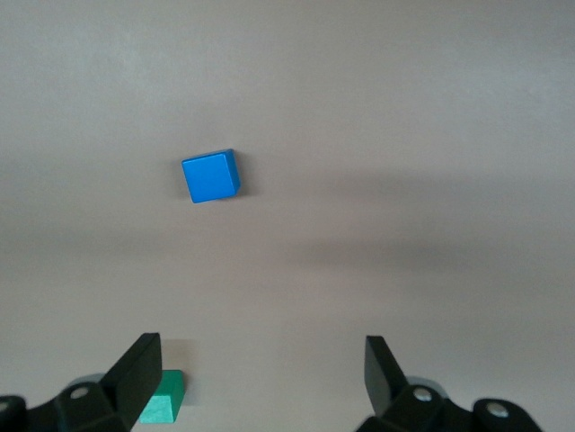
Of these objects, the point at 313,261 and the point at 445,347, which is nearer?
the point at 313,261

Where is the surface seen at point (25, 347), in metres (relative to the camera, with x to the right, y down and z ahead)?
(-0.379, 0.187, 0.494)

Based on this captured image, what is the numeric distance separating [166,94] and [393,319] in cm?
41.7

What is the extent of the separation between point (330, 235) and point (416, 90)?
0.201 m

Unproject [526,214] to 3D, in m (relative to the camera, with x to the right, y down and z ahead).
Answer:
(0.308, -0.004, 0.449)

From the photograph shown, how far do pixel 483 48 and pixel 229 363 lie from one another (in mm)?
522

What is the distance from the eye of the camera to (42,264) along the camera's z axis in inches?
17.97

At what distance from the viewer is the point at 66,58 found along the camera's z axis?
38.5 cm

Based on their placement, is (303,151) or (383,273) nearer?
(303,151)

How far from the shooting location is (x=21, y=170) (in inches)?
16.53

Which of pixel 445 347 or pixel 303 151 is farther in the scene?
pixel 445 347

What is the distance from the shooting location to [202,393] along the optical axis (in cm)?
52.4

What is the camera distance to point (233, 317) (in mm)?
485

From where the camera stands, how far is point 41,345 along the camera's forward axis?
0.493m

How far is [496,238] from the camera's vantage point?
45.7 centimetres

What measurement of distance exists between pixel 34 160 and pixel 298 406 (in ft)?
1.632

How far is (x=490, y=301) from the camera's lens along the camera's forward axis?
0.485 meters
